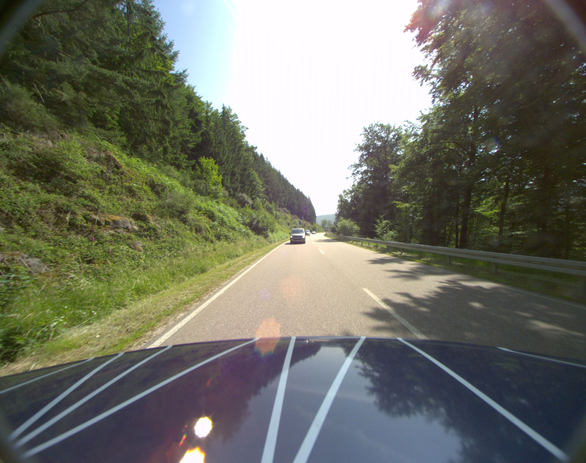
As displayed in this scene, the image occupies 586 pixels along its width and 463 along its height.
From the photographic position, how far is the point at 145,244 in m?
10.1

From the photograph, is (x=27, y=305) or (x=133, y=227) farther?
(x=133, y=227)

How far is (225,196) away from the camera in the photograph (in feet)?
106

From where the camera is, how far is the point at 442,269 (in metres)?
8.20

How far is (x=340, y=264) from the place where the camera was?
10.1 m

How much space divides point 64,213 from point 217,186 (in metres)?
26.0

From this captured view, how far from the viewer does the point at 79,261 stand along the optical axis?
6.30m

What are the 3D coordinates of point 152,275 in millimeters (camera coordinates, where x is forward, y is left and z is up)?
(7482, 5154, -1495)

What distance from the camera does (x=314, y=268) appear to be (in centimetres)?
894

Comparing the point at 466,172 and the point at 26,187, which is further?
the point at 466,172

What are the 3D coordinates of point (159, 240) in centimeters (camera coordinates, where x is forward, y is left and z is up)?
(1111, 728, -36)

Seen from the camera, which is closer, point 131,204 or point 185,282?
point 185,282

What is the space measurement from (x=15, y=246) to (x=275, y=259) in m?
9.53

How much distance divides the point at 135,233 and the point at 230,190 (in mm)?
28084

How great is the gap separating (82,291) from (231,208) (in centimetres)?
2695

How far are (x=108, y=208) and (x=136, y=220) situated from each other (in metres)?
1.48

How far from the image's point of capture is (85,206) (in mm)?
8855

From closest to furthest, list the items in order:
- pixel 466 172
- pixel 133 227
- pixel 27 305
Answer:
pixel 27 305 → pixel 133 227 → pixel 466 172

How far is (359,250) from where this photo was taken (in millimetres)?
16843

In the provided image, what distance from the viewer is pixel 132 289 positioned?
5767 mm

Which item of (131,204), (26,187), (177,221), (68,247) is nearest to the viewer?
(68,247)

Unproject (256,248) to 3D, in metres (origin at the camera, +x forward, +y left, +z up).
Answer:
(20.70, 3.74, -1.48)

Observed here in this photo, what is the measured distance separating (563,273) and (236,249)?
1460cm
